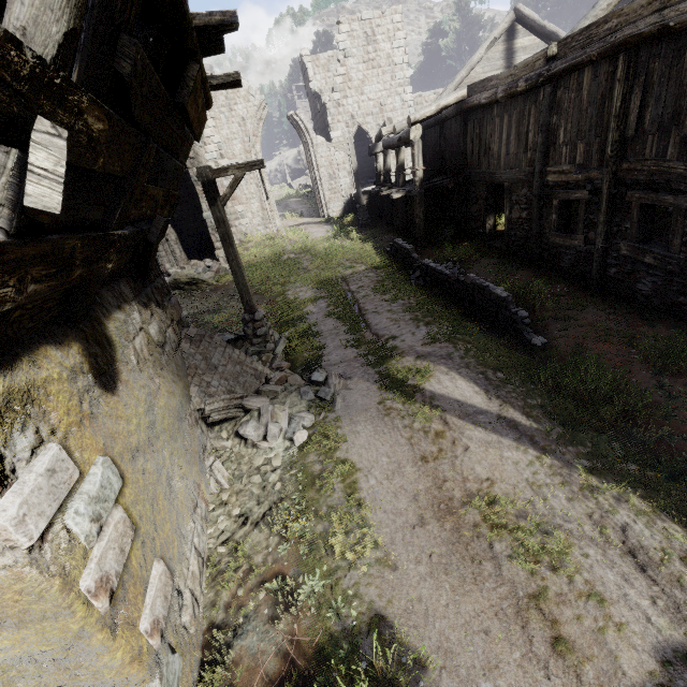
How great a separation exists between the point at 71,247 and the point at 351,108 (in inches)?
989

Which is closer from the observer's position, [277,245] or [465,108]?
[465,108]

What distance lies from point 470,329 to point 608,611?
5996 millimetres

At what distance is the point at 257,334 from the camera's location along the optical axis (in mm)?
9164

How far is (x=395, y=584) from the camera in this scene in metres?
3.93

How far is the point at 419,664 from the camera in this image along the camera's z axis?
326 cm

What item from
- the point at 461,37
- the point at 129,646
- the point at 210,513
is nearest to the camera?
the point at 129,646

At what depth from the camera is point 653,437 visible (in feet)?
16.3

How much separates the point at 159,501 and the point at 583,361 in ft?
22.4

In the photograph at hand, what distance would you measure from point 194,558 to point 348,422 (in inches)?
120

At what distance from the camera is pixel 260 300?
44.9 feet

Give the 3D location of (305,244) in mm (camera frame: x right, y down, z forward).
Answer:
(-2082, -5424, 18766)

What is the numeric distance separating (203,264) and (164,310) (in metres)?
13.3

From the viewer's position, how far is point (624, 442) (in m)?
5.05

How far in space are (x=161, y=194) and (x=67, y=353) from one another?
3205 millimetres

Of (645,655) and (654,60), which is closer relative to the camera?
(645,655)

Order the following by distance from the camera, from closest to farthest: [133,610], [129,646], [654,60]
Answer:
1. [129,646]
2. [133,610]
3. [654,60]

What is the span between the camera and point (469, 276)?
933 centimetres

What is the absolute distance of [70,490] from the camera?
2.69 metres

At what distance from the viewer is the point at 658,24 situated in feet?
21.3

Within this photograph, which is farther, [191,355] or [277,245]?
[277,245]

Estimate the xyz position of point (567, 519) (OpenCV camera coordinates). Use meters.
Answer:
(2.72, 2.13, 4.17)

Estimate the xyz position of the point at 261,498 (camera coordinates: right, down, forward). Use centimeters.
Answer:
(-130, 246, 546)
